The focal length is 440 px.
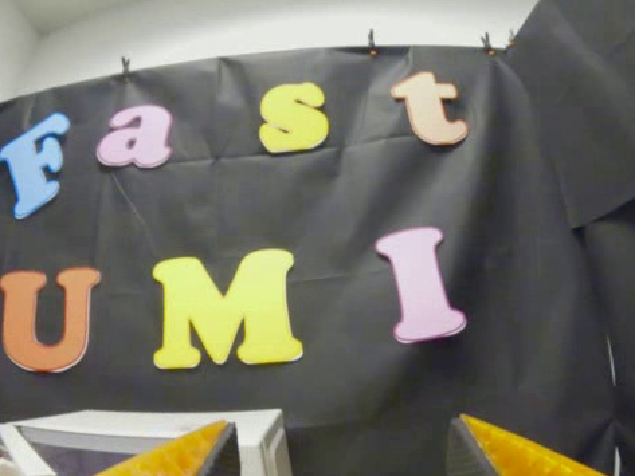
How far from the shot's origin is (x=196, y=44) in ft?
5.306

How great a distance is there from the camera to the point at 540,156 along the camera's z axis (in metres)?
1.050

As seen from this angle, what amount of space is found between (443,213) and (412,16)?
4.092 feet

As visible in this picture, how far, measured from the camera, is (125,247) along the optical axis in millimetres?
1040

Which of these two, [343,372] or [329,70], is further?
[329,70]

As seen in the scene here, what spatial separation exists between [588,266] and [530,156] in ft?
1.223

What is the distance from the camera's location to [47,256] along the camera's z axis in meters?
0.977

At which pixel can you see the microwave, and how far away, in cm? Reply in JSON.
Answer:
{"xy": [253, 475], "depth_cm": 46.4}

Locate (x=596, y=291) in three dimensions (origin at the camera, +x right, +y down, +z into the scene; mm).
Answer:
(686, 143, 889)

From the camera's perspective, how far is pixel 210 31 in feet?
5.421

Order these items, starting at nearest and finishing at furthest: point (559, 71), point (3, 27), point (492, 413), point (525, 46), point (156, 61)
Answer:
point (492, 413) < point (559, 71) < point (525, 46) < point (156, 61) < point (3, 27)

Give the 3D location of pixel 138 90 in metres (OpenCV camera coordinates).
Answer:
(-0.563, -0.532, 1.203)

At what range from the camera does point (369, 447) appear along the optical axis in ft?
2.721

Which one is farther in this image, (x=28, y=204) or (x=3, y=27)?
(x=3, y=27)

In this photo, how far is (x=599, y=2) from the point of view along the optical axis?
732mm

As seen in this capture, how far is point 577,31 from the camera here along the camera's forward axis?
33.23 inches

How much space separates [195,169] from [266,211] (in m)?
0.248

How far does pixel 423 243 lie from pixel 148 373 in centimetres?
75.7
